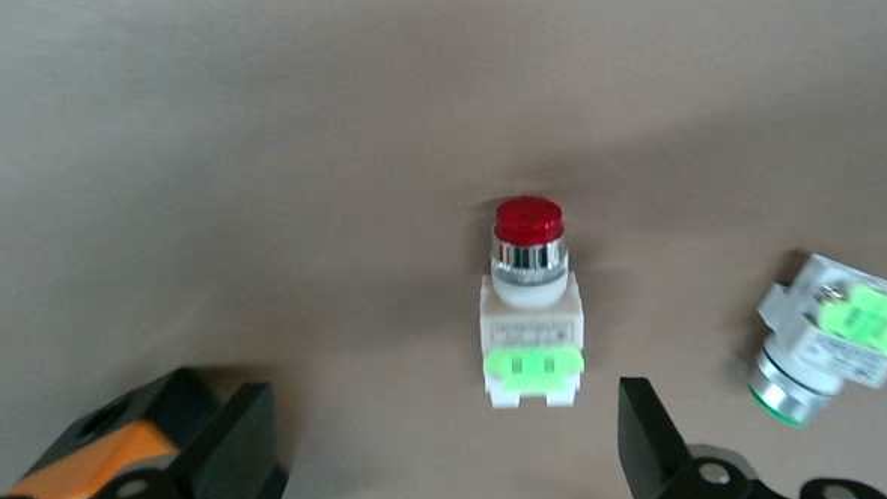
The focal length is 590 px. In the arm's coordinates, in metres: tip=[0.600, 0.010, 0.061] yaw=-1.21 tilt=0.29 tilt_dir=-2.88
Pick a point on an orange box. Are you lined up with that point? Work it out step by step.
Orange box: pixel (85, 477)
Spot straight below the gripper: (464, 265)
Error right in the image ≈ -0.131 m
Error up in the image ≈ -0.053 m
Image right, in the arm's axes = (cos(yaw), sin(yaw)) = (cos(-1.21), sin(-1.21)) = (0.353, -0.936)
Image up, in the arm's axes = (-sin(yaw), cos(yaw)) = (0.936, 0.353)
Move = error right * image right + error up * image up = -0.131 * (0.353, -0.936) + (-0.053) * (0.936, 0.353) = (-0.096, 0.104) m
Goal = tip + move = (0.600, 0.010) + (-0.096, 0.104) = (0.504, 0.114) m
Distance to move = sqrt((-0.096)^2 + 0.104^2) = 0.142 m
Lined up (within 0.02 m)? 0.142 >= 0.02, so no
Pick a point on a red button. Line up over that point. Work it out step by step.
Red button: pixel (529, 302)
Spot straight below the gripper: (464, 265)
Error right in the image ≈ 0.024 m
Error up in the image ≈ -0.001 m
Image right, in the arm's axes = (cos(yaw), sin(yaw)) = (cos(-1.21), sin(-1.21)) = (0.353, -0.936)
Image up, in the arm's axes = (-sin(yaw), cos(yaw)) = (0.936, 0.353)
Move = error right * image right + error up * image up = 0.024 * (0.353, -0.936) + (-0.001) * (0.936, 0.353) = (0.008, -0.023) m
Goal = tip + move = (0.600, 0.010) + (0.008, -0.023) = (0.608, -0.013) m
Distance to move = sqrt(0.008^2 + (-0.023)^2) = 0.024 m
Lined up already (within 0.02 m)? 0.024 >= 0.02, so no
